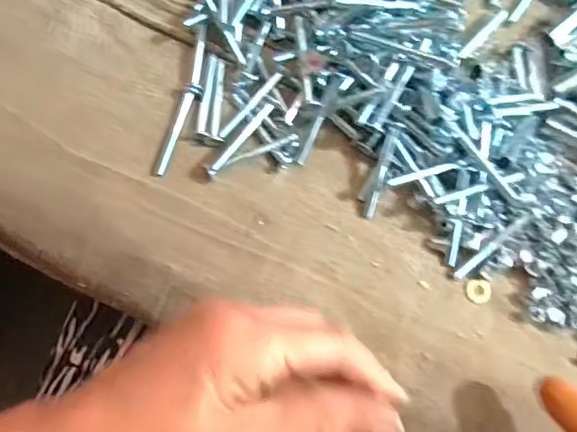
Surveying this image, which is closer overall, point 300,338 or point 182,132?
point 300,338

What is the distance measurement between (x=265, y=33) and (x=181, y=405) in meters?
0.226

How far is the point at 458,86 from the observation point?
11.99 inches

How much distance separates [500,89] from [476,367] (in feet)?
0.530

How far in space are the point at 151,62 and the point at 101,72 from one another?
0.032m

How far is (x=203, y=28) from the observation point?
1.028 ft

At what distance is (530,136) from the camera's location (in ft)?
1.044

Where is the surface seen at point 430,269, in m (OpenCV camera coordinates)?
(0.078, 0.030, 0.306)

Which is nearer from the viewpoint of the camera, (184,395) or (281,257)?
(184,395)

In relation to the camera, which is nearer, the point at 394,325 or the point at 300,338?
the point at 300,338

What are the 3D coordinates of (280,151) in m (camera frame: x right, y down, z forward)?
(-0.006, -0.038, 0.306)

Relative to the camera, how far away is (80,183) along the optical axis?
0.296m

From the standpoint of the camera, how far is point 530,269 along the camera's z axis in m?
0.306

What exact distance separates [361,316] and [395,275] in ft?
0.102

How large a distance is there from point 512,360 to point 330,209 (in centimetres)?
12.7

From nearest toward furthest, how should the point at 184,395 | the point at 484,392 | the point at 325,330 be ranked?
the point at 184,395 < the point at 325,330 < the point at 484,392

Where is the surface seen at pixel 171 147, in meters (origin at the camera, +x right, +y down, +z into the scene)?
(-0.070, -0.041, 0.305)

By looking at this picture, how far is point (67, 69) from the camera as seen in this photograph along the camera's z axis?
1.014ft

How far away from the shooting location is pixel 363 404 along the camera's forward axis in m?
0.204

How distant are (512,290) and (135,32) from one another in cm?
27.0

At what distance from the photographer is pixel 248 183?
30.5cm

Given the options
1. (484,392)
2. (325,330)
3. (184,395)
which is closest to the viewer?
(184,395)

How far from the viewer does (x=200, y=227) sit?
11.67 inches
